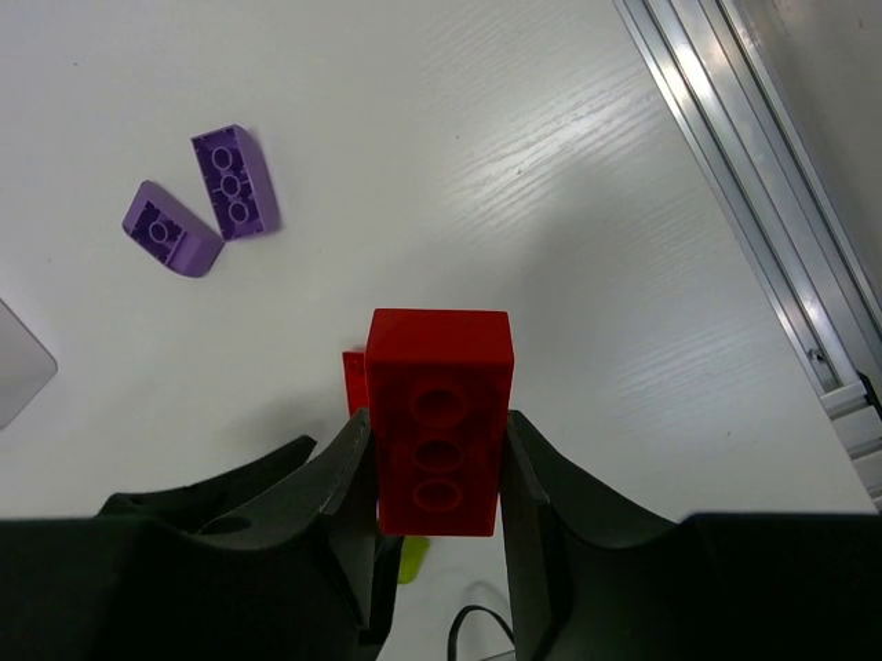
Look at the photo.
Q: Which sits closer to the frame's left border: the glossy red rectangular brick at pixel x=438, y=365 or the purple curved lego at pixel x=228, y=152?
A: The purple curved lego.
Q: To make the glossy red rectangular brick at pixel x=438, y=365 bump the purple curved lego at pixel x=228, y=152 by a sideways shove, should the shove go leftward or rightward, as the camera sees it?
A: Leftward.
Q: Which of the purple curved lego at pixel x=228, y=152 or the glossy red rectangular brick at pixel x=438, y=365 sits with a smaller gap to the image's lower border?
A: The glossy red rectangular brick.
Q: If something moved straight from the lens to each object at the same pace, which trip, to the purple curved lego at pixel x=228, y=152 or the glossy red rectangular brick at pixel x=438, y=365, would be slower?
A: The purple curved lego.
Q: If the camera moved only as far as the purple curved lego at pixel x=228, y=152 is away, would it still fall short of the glossy red rectangular brick at pixel x=438, y=365?
A: No.
